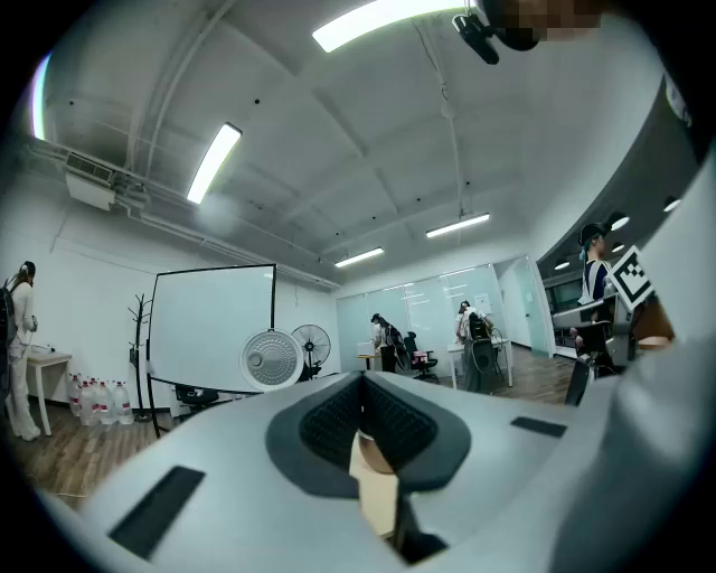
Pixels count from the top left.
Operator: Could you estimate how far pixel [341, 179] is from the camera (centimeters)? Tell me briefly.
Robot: Pixel [341, 179] has a depth from the camera of 261.7 centimeters.
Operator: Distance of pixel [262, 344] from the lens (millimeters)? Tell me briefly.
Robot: The camera sees pixel [262, 344] at a depth of 637 millimeters.
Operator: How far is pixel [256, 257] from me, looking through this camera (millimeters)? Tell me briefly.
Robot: In this image, the depth of pixel [256, 257] is roughly 2984 millimeters.
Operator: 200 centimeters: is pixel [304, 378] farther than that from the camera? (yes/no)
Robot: yes
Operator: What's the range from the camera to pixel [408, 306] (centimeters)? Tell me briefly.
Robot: From where the picture was taken, pixel [408, 306] is about 415.5 centimeters away.
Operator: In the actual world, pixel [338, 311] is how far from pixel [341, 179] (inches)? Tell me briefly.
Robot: Pixel [338, 311] and pixel [341, 179] sit about 146.3 inches from each other.
